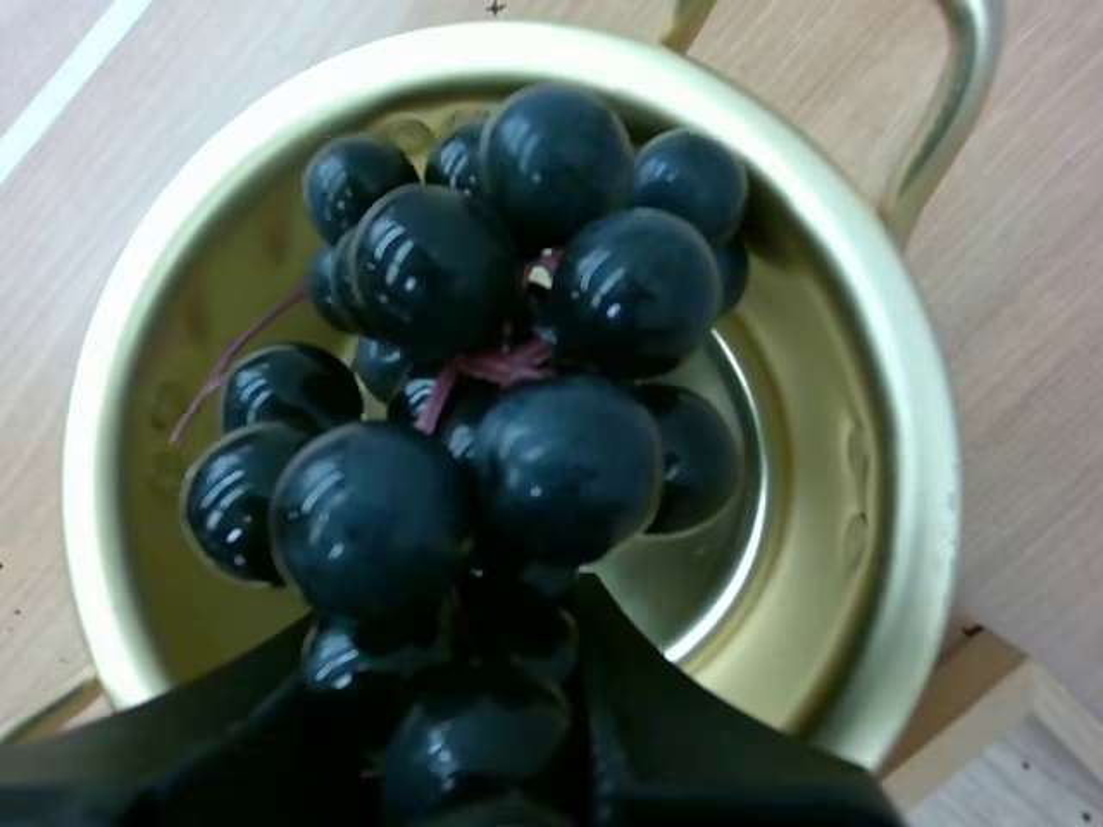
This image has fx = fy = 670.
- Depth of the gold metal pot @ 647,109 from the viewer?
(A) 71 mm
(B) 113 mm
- B
